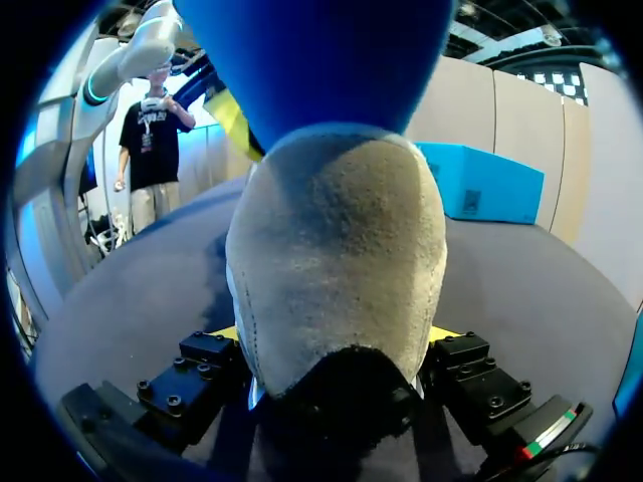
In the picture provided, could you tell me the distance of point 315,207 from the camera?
0.052 meters

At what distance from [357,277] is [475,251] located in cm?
26.5

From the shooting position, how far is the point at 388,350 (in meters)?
0.057

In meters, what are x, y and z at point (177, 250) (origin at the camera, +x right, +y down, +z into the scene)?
(-0.225, 0.005, 0.239)

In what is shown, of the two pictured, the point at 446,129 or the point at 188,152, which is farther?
the point at 188,152

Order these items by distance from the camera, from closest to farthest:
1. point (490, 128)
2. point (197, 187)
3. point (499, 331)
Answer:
point (499, 331), point (490, 128), point (197, 187)

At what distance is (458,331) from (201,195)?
69.6 cm

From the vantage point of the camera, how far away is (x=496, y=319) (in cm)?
13.5

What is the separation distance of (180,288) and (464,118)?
2.091 m

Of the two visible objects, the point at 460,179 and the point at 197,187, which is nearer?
the point at 460,179

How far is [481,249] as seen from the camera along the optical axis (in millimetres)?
247

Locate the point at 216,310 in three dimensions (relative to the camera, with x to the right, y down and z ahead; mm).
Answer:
(-98, 53, 150)

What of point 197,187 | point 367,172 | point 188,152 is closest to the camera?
point 367,172

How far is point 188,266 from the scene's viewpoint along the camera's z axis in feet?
0.672

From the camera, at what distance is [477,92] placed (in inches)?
46.20

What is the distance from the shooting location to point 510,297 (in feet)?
0.511

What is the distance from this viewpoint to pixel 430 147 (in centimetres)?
40.7

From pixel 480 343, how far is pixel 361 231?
6.9 centimetres

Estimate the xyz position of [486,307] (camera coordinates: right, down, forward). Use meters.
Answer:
(0.136, 0.055, 0.149)

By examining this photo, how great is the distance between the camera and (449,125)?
1410 mm

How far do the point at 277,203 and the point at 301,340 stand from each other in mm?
38

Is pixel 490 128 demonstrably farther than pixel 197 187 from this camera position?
No

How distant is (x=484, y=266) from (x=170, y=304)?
0.340 metres
